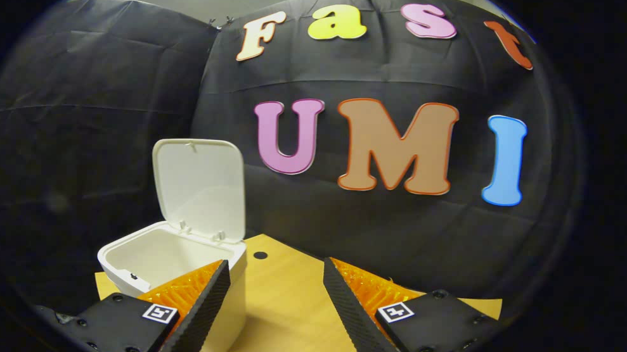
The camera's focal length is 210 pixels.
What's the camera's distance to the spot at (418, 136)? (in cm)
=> 53.9 centimetres
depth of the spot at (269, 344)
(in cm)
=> 29.3 centimetres
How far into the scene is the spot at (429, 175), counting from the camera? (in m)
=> 0.536 metres
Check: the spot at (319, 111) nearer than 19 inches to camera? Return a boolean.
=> false
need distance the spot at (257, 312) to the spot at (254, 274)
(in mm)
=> 182 millimetres
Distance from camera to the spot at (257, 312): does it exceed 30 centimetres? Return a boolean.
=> true
